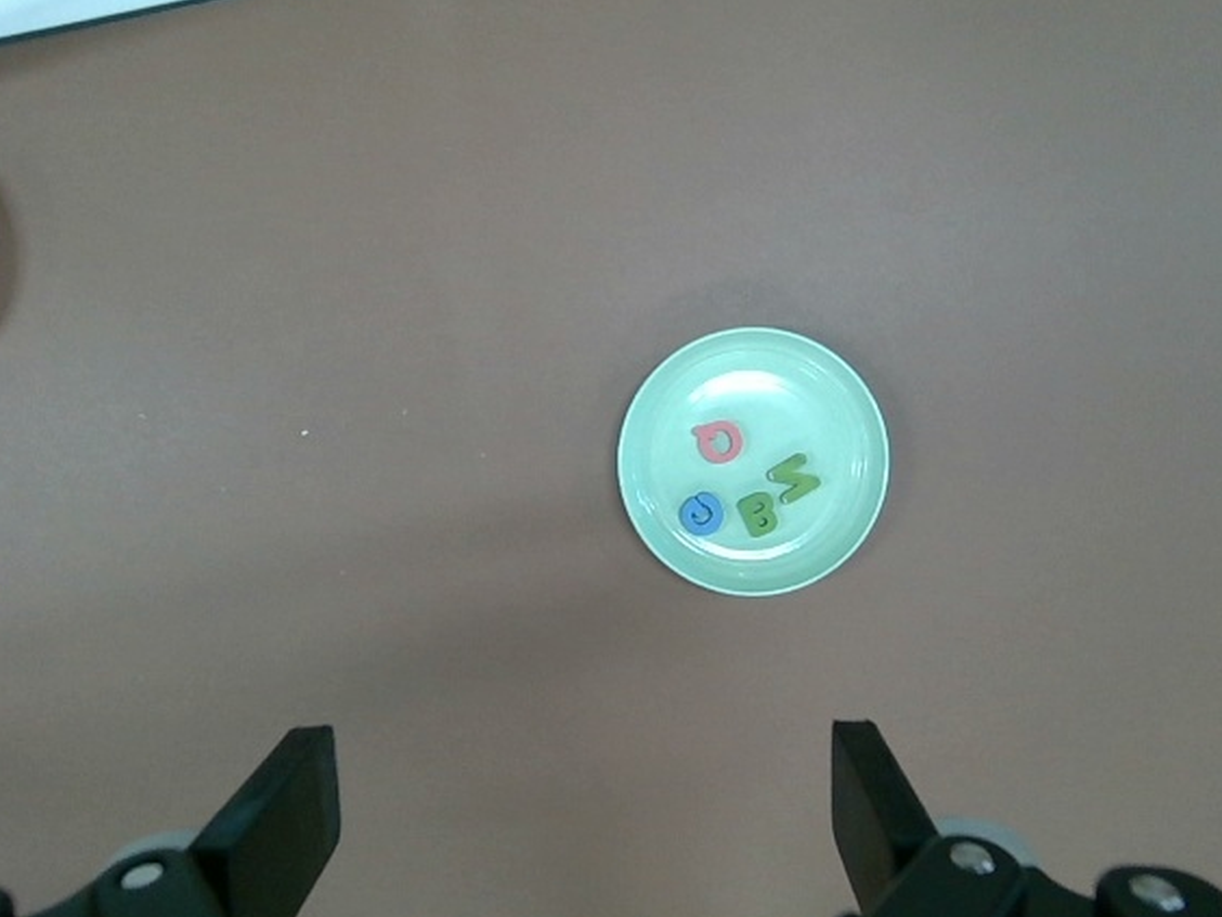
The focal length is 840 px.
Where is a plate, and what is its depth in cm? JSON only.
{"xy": [752, 456], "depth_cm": 63.6}
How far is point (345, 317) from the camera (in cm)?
64.9
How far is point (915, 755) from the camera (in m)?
0.643
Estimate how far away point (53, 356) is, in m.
0.663
